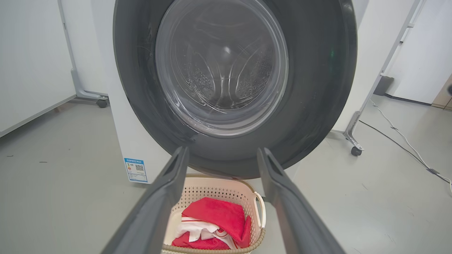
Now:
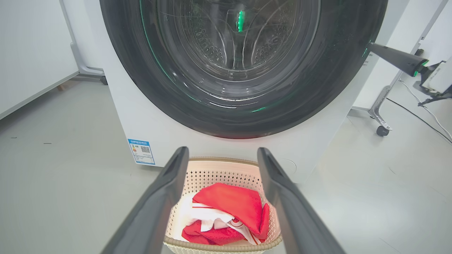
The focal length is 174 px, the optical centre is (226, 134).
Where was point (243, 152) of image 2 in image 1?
hidden
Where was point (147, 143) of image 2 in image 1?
[142, 162]
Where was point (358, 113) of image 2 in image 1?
[335, 135]
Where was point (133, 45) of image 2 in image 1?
[137, 80]
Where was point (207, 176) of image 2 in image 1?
[195, 192]
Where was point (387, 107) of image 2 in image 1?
[361, 129]
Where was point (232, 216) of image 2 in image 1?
[217, 227]
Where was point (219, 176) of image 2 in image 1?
[206, 192]
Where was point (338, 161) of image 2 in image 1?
[316, 179]
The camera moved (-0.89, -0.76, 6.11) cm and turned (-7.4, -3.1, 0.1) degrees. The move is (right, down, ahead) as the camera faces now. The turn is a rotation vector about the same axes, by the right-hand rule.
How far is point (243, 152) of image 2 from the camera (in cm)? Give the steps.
Same point in image 1: hidden, so can't triangulate
Depth by eye ≈ 45.9 cm
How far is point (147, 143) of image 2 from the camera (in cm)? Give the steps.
Same point in image 1: (142, 162)
Lens distortion: small
With the camera's turn undone = (142, 162) rotated by (7.4, 3.1, -0.1) degrees = (154, 139)
Disparity in x = 154 − 147 = 7 px, too small to triangulate
Depth by eye ≈ 46.0 cm
